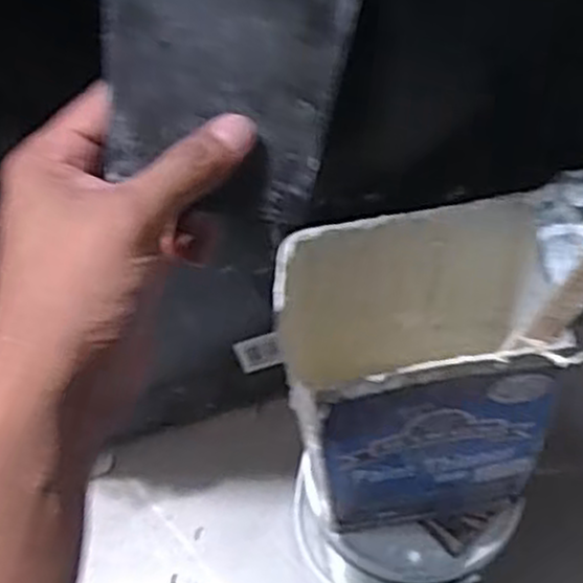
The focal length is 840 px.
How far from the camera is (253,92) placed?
13.17 inches

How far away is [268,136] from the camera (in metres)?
0.339

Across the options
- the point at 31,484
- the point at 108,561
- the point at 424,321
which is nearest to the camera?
the point at 31,484

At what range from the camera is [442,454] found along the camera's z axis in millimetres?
535

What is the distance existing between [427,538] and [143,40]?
1.456 ft

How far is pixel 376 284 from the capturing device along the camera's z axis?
1.822 feet

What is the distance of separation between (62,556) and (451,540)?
15.30 inches

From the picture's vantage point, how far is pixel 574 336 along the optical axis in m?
0.443

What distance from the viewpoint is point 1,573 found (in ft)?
0.925

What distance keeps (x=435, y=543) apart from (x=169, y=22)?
1.468 feet

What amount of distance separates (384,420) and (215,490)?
441 mm

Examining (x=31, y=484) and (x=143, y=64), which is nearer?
(x=31, y=484)

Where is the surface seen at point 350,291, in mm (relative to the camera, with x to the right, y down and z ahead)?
(39, 0, 564)

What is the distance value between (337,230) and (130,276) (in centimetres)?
21.6

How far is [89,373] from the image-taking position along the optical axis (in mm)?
294

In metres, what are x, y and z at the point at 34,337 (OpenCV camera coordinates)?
(-0.088, 0.016, 0.290)

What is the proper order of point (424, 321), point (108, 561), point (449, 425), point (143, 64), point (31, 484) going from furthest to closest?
point (108, 561)
point (424, 321)
point (449, 425)
point (143, 64)
point (31, 484)

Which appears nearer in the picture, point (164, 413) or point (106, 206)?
point (106, 206)

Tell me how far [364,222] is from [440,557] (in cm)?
28.0

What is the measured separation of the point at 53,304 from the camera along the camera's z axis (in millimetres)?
292

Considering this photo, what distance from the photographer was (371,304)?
574 mm

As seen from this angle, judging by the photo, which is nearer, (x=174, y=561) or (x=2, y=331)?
(x=2, y=331)

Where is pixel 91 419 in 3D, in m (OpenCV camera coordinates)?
(-0.071, 0.045, 0.305)
